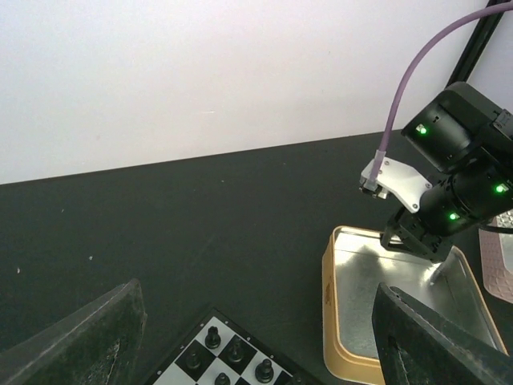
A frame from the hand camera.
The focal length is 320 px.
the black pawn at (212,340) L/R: left
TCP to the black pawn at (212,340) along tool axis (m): 0.164
